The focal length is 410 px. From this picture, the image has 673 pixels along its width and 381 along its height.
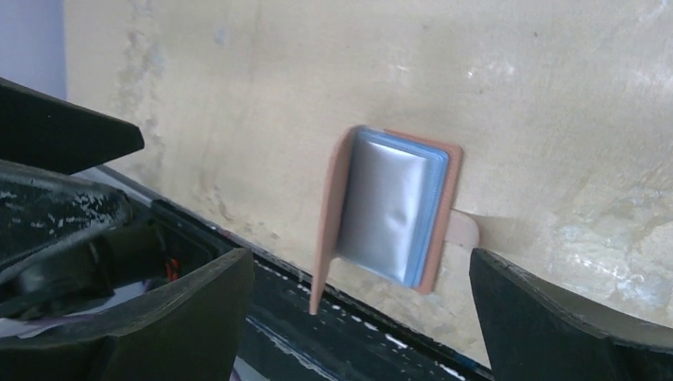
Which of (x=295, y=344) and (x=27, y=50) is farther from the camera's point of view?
(x=27, y=50)

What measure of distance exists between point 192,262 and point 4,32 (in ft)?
1.33

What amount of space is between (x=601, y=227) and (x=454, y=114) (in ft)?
0.34

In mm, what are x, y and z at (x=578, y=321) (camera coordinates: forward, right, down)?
(78, 48, 26)

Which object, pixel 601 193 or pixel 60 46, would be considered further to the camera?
pixel 60 46

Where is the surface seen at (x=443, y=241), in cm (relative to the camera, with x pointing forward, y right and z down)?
(26.7, 7.1, 3.4)

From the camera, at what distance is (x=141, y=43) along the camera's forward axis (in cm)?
46.4

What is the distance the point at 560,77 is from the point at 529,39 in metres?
0.03

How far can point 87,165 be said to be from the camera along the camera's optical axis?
22.7 cm

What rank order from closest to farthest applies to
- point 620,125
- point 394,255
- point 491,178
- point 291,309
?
point 620,125
point 491,178
point 394,255
point 291,309

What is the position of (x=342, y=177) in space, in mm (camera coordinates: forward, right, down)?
(291, 5, -9)

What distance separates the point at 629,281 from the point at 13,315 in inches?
17.51

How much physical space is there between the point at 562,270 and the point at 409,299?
107mm

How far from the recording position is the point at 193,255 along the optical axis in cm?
43.9

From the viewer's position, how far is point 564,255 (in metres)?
0.22

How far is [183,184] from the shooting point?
451mm

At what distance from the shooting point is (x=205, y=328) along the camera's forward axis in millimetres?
106

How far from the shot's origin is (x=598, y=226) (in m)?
0.21

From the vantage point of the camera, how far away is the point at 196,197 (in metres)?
0.44

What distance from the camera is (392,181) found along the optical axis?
27.8 cm

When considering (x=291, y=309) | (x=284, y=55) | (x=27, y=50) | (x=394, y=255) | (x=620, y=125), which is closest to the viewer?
(x=620, y=125)

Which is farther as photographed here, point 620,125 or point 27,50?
point 27,50

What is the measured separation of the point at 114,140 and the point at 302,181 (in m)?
0.15
